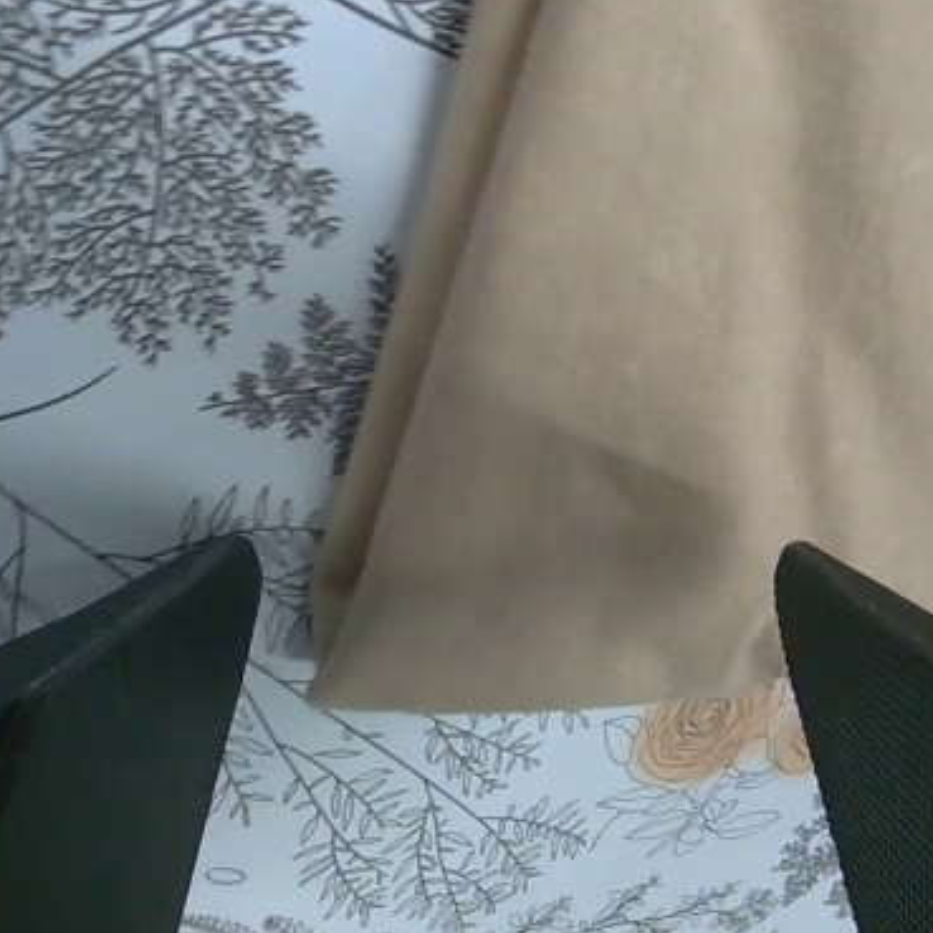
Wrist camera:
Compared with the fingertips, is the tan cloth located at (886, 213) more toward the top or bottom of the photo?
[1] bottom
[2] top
2
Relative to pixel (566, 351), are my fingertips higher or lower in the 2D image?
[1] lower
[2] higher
1
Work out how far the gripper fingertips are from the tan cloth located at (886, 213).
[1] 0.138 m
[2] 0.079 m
2
